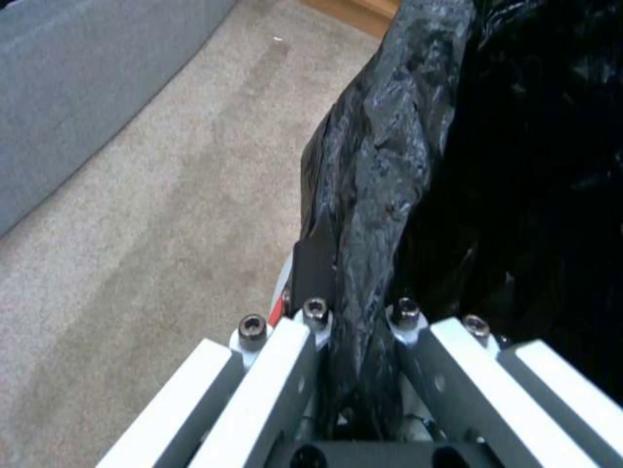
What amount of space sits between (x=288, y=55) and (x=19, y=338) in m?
0.656

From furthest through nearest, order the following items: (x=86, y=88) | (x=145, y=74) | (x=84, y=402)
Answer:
1. (x=145, y=74)
2. (x=86, y=88)
3. (x=84, y=402)

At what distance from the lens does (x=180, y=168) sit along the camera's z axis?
543 millimetres

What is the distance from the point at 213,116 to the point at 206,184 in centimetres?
13.6

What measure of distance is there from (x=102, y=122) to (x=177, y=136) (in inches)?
4.60

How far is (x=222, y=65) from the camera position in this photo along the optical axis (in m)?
0.703

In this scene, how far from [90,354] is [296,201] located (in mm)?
341

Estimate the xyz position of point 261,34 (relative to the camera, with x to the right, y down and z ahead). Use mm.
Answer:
(-130, -379, 798)

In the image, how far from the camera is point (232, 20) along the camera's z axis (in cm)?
80.1

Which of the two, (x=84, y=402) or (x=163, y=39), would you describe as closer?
(x=84, y=402)

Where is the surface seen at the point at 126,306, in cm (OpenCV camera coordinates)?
(-24.6, 7.2, 41.5)

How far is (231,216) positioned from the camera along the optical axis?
51.8 centimetres

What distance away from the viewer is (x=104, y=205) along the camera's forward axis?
1.567 ft

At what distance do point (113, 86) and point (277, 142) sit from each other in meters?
0.285

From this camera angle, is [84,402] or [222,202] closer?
[84,402]

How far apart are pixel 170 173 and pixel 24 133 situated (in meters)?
0.187

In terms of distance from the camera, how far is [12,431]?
330 millimetres

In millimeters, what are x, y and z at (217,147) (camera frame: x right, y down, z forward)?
(-176, -119, 582)

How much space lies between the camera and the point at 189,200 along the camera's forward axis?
515 millimetres

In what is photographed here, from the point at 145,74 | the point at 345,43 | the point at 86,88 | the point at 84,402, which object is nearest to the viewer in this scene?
the point at 84,402

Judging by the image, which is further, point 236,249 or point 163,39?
point 163,39

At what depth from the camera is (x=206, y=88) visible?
654mm

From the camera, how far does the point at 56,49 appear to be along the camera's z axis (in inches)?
15.92
